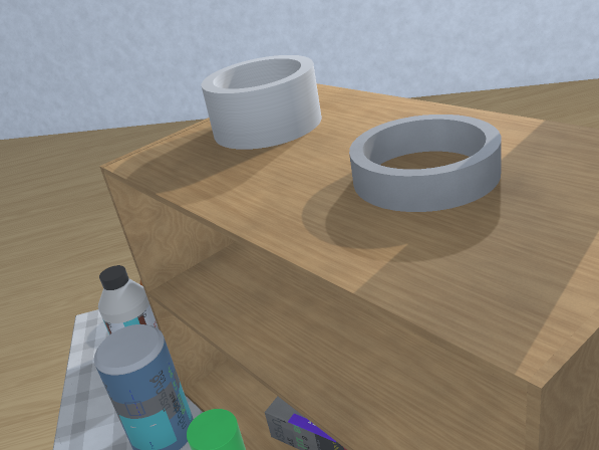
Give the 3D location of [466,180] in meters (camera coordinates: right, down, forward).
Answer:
(0.096, -0.026, 0.350)

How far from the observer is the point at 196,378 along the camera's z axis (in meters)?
0.651

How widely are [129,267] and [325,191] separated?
2405 millimetres

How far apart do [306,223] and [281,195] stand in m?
0.046

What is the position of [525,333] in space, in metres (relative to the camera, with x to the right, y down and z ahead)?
(0.096, 0.046, 0.259)

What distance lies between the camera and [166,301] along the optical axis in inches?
21.97

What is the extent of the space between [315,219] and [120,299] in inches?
14.22

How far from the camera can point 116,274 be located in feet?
2.144

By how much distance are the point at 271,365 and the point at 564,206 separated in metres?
0.240

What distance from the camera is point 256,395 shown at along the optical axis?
2.045 feet

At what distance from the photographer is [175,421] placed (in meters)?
0.564

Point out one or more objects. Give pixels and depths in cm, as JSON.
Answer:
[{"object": "cylinder", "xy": [219, 446], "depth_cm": 48.6}, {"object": "can", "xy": [144, 390], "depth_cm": 53.0}]

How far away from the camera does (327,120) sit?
515mm

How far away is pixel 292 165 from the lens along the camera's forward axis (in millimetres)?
447

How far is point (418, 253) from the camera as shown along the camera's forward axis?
0.322 m
